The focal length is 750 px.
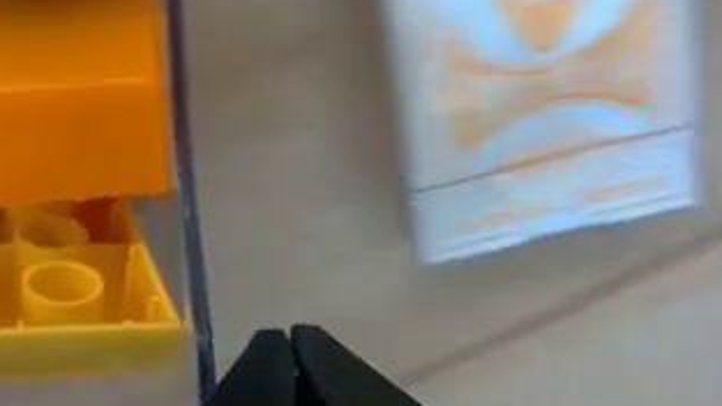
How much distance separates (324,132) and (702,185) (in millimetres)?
102

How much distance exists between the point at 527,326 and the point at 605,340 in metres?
0.02

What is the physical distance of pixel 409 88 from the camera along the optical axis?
0.17 meters

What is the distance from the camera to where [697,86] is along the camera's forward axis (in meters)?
0.21

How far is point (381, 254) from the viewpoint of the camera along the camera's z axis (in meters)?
0.20

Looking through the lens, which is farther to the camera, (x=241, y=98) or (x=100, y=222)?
(x=241, y=98)

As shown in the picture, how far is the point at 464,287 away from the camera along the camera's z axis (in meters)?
0.21

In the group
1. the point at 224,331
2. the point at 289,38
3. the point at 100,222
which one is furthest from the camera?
the point at 224,331

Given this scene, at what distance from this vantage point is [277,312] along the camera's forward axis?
0.664ft

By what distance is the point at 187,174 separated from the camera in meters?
0.18

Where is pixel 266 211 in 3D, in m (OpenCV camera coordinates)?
(-0.025, 0.002, 0.193)

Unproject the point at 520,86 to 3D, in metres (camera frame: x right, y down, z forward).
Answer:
(0.034, -0.026, 0.176)

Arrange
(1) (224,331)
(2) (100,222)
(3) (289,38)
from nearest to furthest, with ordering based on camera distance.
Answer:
(2) (100,222) → (3) (289,38) → (1) (224,331)

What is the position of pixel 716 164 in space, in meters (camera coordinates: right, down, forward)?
(0.091, -0.010, 0.215)

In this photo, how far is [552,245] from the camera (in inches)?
8.39

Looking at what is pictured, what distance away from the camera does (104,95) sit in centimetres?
10.0

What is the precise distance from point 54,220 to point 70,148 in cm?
2.4

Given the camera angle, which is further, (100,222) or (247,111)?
(247,111)

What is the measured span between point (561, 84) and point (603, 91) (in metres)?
0.01

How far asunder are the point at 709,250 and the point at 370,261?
0.09 metres

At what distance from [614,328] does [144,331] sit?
0.506ft

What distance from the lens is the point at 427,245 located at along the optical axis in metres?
0.18

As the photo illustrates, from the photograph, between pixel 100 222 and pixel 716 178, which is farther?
pixel 716 178
